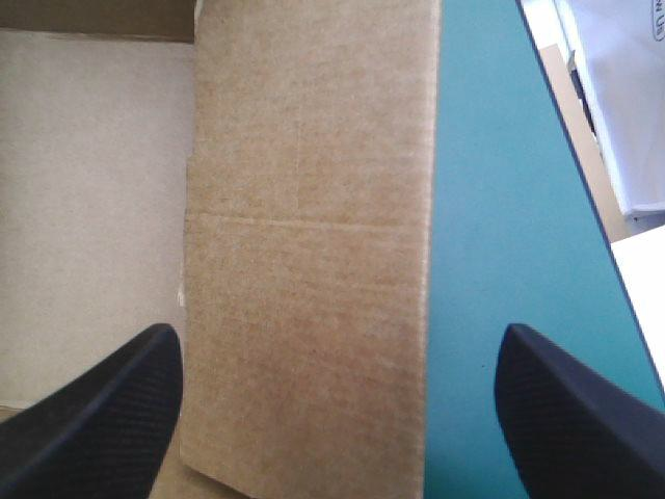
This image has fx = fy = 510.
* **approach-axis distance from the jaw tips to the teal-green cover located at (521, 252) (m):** 0.13
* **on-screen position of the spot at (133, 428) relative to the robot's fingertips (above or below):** below
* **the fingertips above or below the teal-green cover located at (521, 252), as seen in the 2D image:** below
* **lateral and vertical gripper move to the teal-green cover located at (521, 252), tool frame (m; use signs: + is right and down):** [0.09, 0.03]
